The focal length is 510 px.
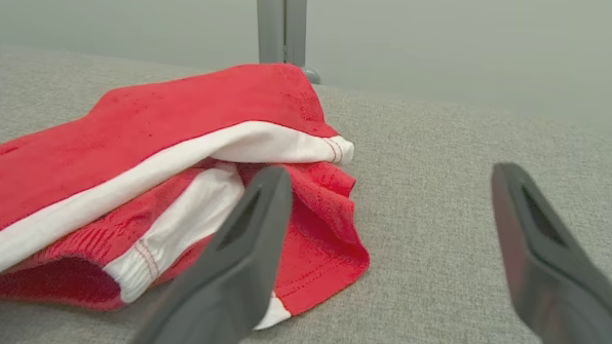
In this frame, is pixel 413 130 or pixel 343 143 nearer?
pixel 343 143

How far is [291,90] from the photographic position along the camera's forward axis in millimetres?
315

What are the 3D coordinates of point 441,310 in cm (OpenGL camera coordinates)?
(6.6, -6.8, -24.5)

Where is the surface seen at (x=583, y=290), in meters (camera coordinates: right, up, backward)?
(0.041, -0.018, -0.071)

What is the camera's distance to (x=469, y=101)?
76.2 centimetres

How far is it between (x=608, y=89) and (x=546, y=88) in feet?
0.297

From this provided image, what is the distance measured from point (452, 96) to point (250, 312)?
2.408 ft

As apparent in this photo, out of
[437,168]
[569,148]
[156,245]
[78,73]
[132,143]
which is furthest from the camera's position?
[78,73]

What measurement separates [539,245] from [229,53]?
0.764m

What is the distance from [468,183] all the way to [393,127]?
8.7 cm

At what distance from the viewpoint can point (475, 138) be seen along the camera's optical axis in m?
0.389

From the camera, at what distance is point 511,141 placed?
1.276 ft

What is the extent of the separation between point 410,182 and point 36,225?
209 mm

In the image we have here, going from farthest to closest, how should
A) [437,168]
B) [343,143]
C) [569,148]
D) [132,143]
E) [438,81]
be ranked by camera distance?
[438,81] > [569,148] > [437,168] > [343,143] > [132,143]

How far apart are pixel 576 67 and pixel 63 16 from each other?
0.794 metres

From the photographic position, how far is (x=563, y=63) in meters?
0.699

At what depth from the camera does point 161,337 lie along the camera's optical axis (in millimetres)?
71

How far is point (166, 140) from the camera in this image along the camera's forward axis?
0.254 meters

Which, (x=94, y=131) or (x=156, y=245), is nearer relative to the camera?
(x=156, y=245)

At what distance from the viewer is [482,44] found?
713 mm

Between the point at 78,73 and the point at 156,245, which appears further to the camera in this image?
the point at 78,73

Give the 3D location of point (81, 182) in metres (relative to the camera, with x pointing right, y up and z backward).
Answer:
(-0.100, -0.004, -0.241)

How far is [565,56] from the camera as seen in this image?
0.693 m
